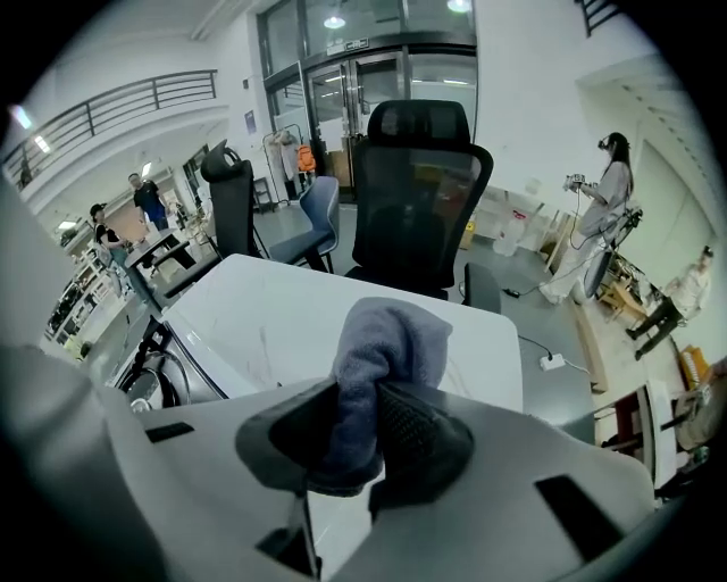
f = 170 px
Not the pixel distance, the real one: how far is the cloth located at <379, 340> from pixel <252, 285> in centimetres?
34
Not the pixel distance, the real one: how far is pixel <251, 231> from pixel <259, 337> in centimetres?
65
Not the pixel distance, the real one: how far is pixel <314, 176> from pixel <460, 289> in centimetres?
306
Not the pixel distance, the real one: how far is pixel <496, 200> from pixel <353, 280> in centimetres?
239
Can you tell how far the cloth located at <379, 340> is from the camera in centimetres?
10
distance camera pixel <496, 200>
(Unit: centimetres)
159
